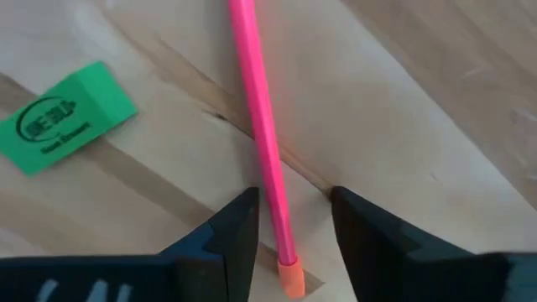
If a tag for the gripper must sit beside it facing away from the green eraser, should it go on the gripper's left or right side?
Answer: right
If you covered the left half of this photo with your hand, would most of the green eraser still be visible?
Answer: no
